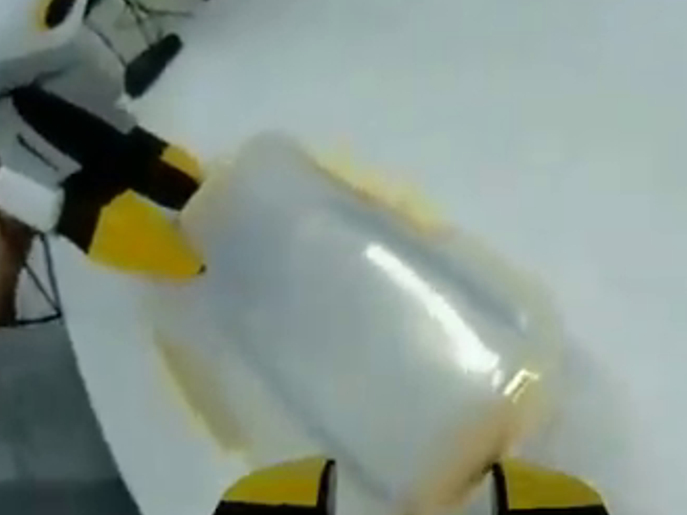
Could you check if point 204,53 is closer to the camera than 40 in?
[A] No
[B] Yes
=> [B] Yes
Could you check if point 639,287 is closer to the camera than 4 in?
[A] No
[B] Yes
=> [A] No
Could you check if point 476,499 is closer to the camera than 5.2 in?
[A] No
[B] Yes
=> [A] No
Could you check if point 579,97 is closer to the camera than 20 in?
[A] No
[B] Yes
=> [B] Yes
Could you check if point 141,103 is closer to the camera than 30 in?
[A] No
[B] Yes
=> [B] Yes
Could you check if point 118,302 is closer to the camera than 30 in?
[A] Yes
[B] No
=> [A] Yes
